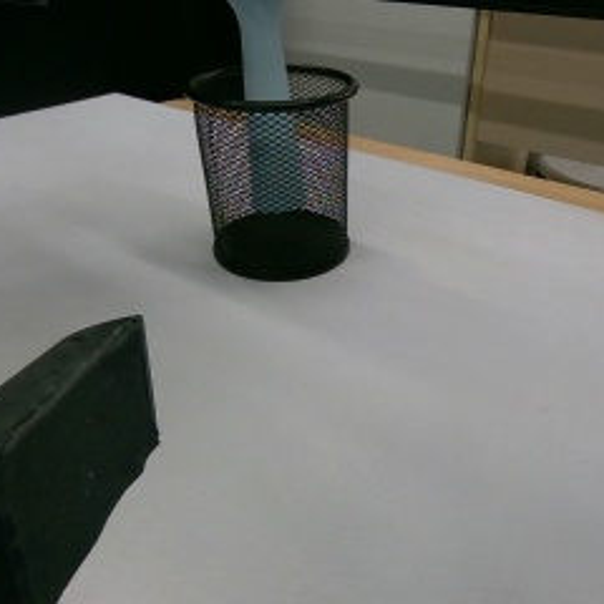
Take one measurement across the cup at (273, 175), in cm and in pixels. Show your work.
Actual size ≈ 9.6 cm
Endpoints: (273, 101), (273, 280)
Apparent size = 280 - 101 = 179 px
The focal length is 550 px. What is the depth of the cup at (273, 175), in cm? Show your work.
Depth = focal length * actual size / apparent size = 550 * 9.6 / 179 = 29.5 cm
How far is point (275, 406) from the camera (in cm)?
22.6
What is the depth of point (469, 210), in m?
0.394
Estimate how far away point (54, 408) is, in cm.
6.6
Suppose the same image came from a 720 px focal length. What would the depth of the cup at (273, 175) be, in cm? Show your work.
Depth = focal length * actual size / apparent size = 720 * 9.6 / 179 = 38.6 cm
